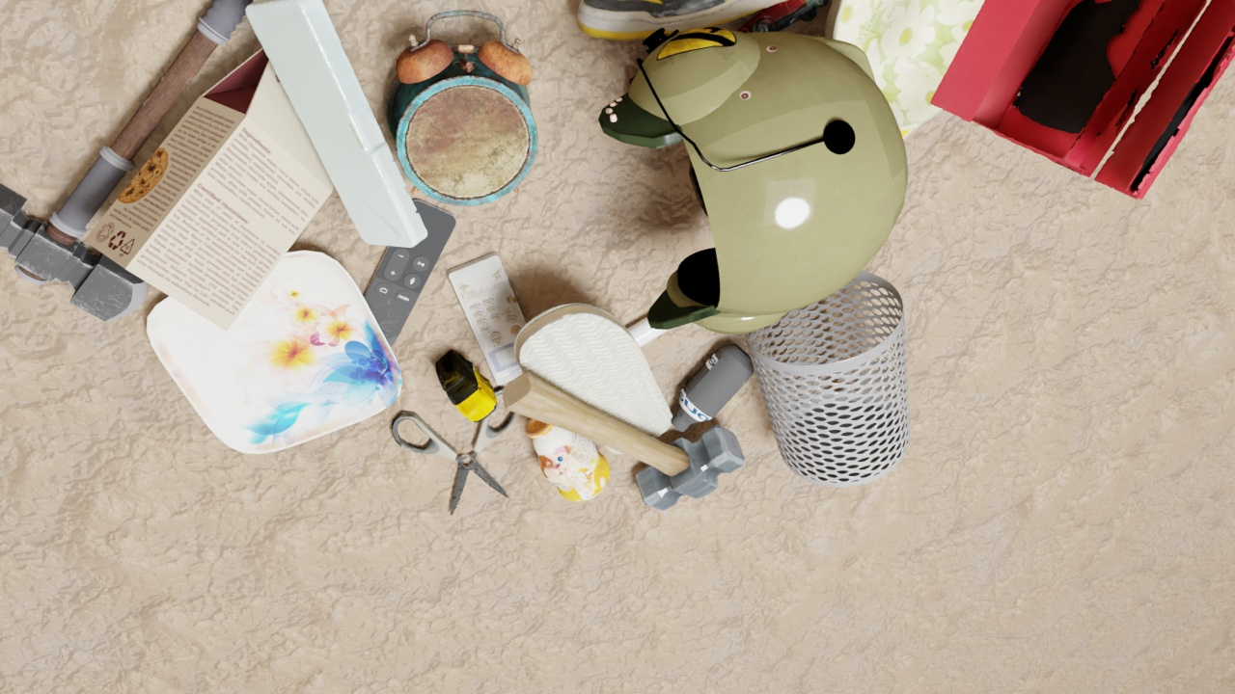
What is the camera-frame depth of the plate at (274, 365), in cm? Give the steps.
Edge pixels: (180, 390), (375, 318)
True span across the line of sight ≈ 19.1 cm
Span in the image = √((375 − 180)² + (390 − 318)²) = 208 px
Focal length ≈ 890 px
Distance from the camera = focal length × true span ÷ span in the image = 890 × 19.1 ÷ 208 = 81.7 cm
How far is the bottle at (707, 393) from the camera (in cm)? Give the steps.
Edge pixels: (744, 351), (675, 427)
True span across the line of sight ≈ 11.2 cm
Span in the image = √((744 − 675)² + (427 − 351)²) = 103 px
Distance from the camera = focal length × true span ÷ span in the image = 890 × 11.2 ÷ 103 = 96.8 cm
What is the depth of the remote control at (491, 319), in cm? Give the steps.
Edge pixels: (471, 260), (520, 373)
True span across the line of sight ≈ 12.1 cm
Span in the image = √((520 − 471)² + (373 − 260)²) = 123 px
Distance from the camera = focal length × true span ÷ span in the image = 890 × 12.1 ÷ 123 = 87.6 cm
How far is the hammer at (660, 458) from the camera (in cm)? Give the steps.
Edge pixels: (502, 397), (743, 465)
True span across the line of sight ≈ 24.9 cm
Span in the image = √((743 − 502)² + (465 − 397)²) = 250 px
Distance from the camera = focal length × true span ÷ span in the image = 890 × 24.9 ÷ 250 = 88.6 cm
